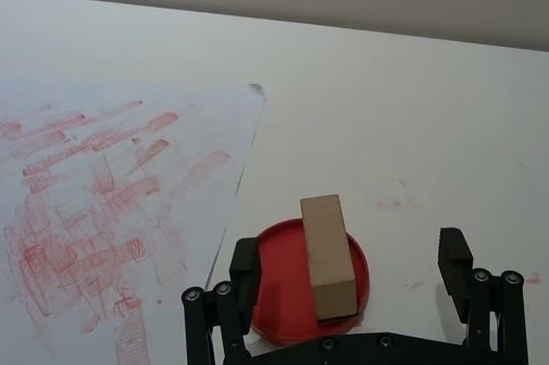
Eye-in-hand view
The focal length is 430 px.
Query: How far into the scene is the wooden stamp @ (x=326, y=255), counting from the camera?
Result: Around 17.9 centimetres
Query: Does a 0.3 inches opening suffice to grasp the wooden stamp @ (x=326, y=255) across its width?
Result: No
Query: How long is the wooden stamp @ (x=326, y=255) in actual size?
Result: Around 5.4 centimetres
